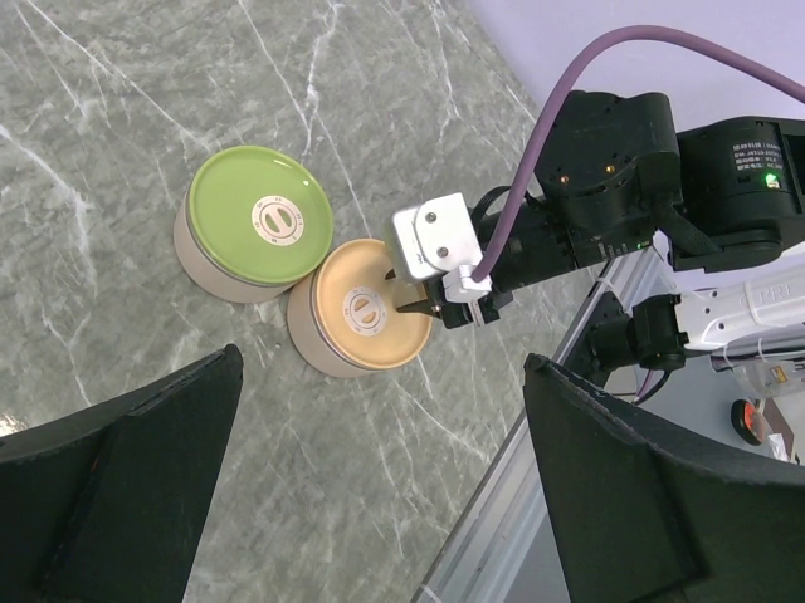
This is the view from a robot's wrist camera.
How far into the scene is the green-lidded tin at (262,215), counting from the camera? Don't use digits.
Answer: Fifteen inches.
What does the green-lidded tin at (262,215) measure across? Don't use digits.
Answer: Four inches.
